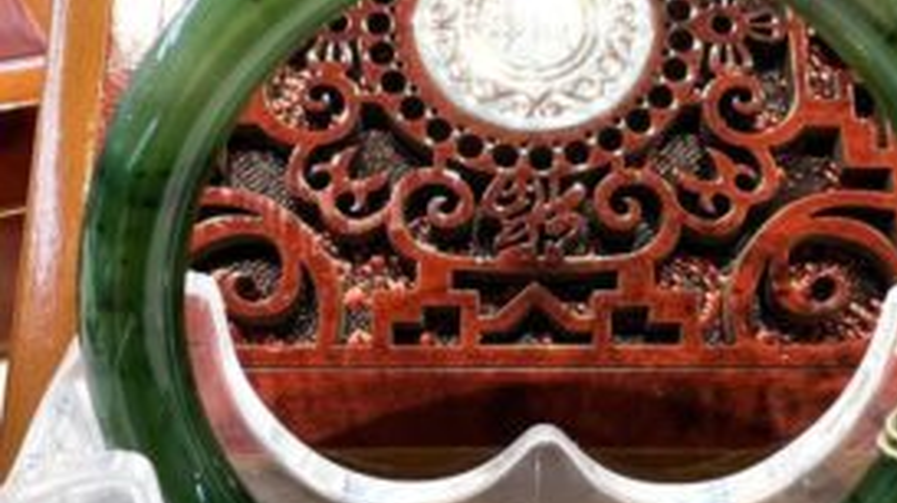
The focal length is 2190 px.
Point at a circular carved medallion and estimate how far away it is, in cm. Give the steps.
Position in the image: (537, 31)
Edge pixels: (415, 41), (652, 24)
Span in pixels = sqrt((652 - 415)**2 + (41 - 24)**2) = 238 px
Physical span ~ 2.5 cm
Distance = focal length * physical span / span in pixels = 2190 * 2.5 / 238 = 23.0 cm
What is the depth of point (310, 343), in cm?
22.5
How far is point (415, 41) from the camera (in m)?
0.231
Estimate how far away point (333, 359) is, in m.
0.225
